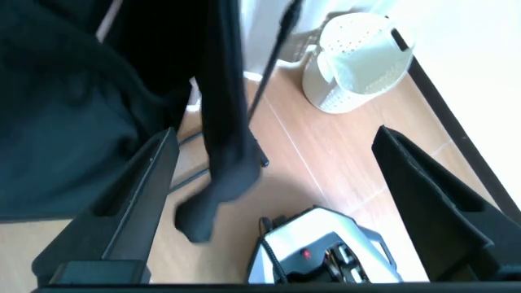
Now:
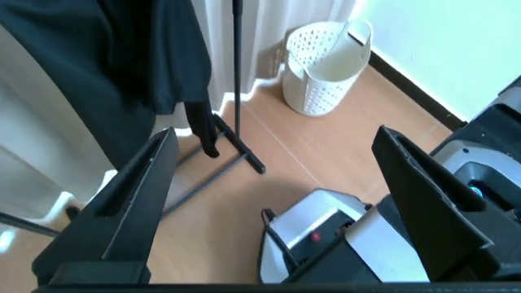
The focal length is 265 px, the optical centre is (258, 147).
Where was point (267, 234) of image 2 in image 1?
[261, 245]
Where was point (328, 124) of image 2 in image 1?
[341, 124]
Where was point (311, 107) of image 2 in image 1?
[329, 106]
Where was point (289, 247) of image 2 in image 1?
[279, 260]
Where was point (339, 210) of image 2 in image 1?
[333, 232]
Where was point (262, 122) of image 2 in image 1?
[274, 109]
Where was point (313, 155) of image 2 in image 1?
[318, 154]
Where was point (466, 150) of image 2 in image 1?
out of view
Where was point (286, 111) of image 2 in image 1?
[300, 101]
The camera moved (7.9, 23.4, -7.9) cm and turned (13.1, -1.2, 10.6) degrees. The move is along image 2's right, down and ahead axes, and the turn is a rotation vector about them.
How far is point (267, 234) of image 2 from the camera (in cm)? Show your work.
Same point in image 1: (261, 245)
Lens distortion: small
With the camera's turn undone = (261, 245) rotated by (-13.1, 1.2, -10.6) degrees = (294, 318)
Disparity in y = 318 - 234 = 84 px
Pixels from centre = 318 - 147 = 171 px
Depth = (focal length * move down - pixels from centre * move ahead) / disparity = (265 * 23.4 - 171 * (-7.9)) / 84 = (6201 - (-1350.9)) / 84 = 7551.9 / 84 = 89.9 cm
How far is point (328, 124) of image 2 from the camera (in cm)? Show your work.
Same point in image 1: (341, 124)
Lens distortion: small
With the camera's turn undone = (341, 124) rotated by (-13.1, 1.2, -10.6) degrees = (347, 169)
Disparity in y = 169 - 124 = 45 px
Pixels from centre = 169 - 147 = 22 px
Depth = (focal length * move down - pixels from centre * move ahead) / disparity = (265 * 23.4 - 22 * (-7.9)) / 45 = (6201 - (-173.8)) / 45 = 6374.8 / 45 = 141.7 cm
